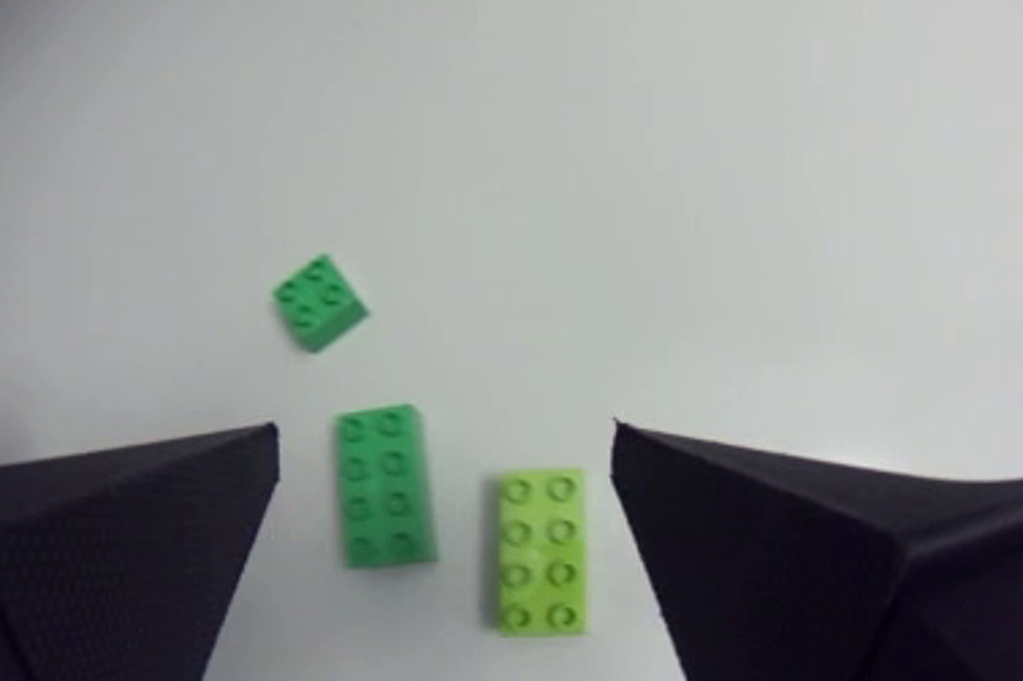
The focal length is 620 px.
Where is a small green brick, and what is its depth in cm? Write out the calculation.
Pixel: (318, 299)
Edge pixels: (296, 275), (339, 335)
Size in pixels = √((339 − 296)² + (335 − 275)²) = 74 px
Physical size ≈ 3.4 cm
Distance = focal length × physical size ÷ size in pixels = 620 × 3.4 ÷ 74 = 28.5 cm
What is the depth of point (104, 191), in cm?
36.6
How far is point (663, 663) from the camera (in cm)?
19.2
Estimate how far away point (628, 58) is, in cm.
32.5
